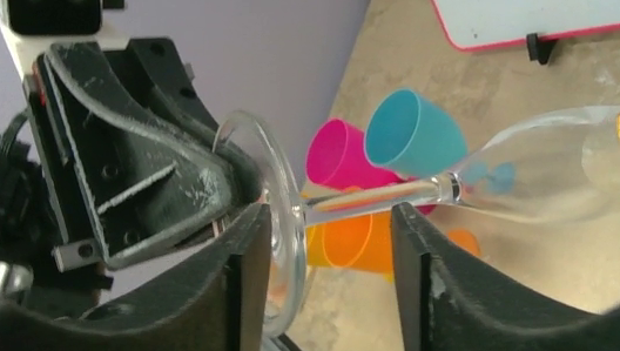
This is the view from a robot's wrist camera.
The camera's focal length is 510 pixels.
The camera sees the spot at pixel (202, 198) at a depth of 17.7 cm.
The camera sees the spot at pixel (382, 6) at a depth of 92.6 cm.
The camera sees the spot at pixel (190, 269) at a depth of 9.5 cm.
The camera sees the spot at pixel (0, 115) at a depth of 77.0 cm.
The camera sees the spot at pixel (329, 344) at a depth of 76.2 cm.
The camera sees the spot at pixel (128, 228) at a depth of 21.5 cm.
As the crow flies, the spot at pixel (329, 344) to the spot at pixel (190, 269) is 70.7 cm.
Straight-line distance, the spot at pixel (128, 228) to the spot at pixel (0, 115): 68.4 cm.
